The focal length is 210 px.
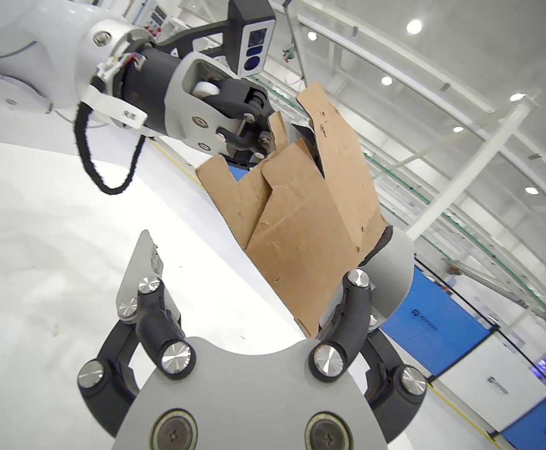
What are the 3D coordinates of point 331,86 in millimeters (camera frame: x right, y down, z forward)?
(1535, -2896, 4369)

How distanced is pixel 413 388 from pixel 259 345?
1.155 ft

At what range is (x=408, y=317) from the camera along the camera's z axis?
245.9 centimetres

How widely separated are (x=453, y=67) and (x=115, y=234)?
437.7 centimetres

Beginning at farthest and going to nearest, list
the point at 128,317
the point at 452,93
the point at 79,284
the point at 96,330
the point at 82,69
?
the point at 452,93
the point at 79,284
the point at 96,330
the point at 82,69
the point at 128,317

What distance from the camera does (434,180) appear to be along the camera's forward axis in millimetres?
3942

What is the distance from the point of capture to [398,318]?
2.493 metres

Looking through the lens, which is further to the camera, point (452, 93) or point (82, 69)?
point (452, 93)

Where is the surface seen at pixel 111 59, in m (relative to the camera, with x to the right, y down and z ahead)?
(-0.097, -0.105, 0.129)

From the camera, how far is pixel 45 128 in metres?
1.543

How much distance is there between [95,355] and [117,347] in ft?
0.659

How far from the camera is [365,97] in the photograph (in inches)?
161.71

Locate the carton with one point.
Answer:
[307,225]

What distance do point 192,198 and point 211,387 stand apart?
2.353 meters

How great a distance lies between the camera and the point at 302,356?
0.061 metres

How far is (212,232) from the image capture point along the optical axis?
6.400 feet

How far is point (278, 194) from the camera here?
0.128 metres

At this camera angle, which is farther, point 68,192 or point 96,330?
point 68,192
